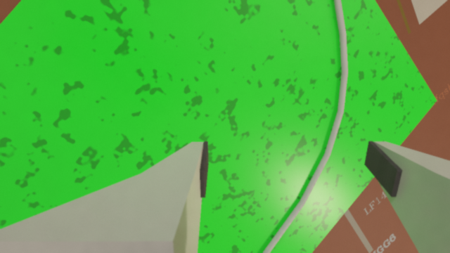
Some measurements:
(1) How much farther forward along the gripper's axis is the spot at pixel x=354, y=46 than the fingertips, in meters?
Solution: around 0.128 m
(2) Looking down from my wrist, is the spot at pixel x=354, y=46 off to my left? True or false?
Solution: false
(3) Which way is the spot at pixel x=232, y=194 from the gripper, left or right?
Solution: left
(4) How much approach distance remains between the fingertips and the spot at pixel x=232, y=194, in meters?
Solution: around 0.086 m
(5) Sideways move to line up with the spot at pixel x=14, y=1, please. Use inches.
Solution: left: 4.7 in
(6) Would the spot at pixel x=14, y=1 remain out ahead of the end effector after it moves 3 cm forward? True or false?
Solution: true
